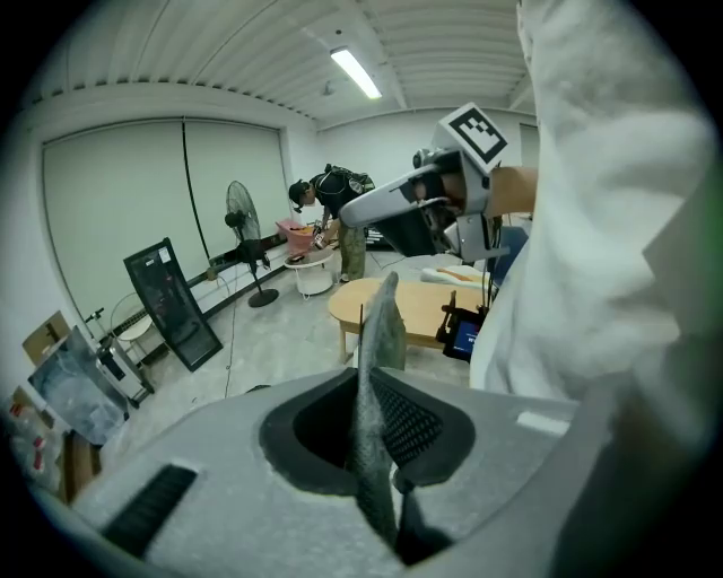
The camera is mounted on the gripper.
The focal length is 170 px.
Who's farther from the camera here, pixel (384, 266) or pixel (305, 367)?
Pixel (384, 266) is further.
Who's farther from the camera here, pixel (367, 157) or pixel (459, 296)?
Pixel (367, 157) is further.
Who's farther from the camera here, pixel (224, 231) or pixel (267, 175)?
Pixel (267, 175) is further.
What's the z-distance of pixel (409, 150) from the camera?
About 9.1 ft.
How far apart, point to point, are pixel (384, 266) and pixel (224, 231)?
I get 8.2 ft.
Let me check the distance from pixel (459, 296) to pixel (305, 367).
roughly 3.8 ft
